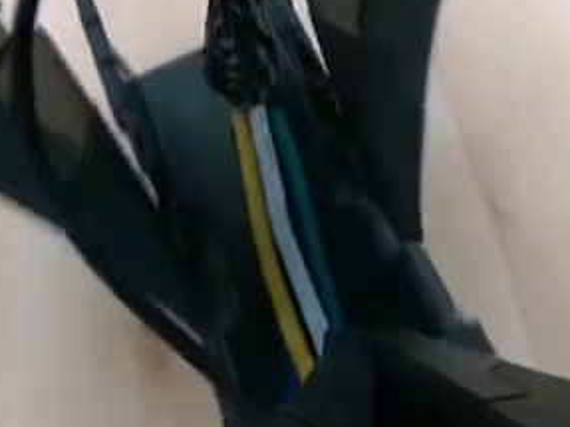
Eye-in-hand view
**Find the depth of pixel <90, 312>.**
It's 17.9 cm away.

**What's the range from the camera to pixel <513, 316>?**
15.7 cm from the camera.

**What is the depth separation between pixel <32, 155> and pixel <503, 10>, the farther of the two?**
It's 9.1 cm deeper.

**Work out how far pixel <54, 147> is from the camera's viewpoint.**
About 11.0 cm from the camera.

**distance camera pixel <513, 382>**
Depth: 6.9 cm.

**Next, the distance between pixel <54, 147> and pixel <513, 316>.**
Approximately 11.2 cm.

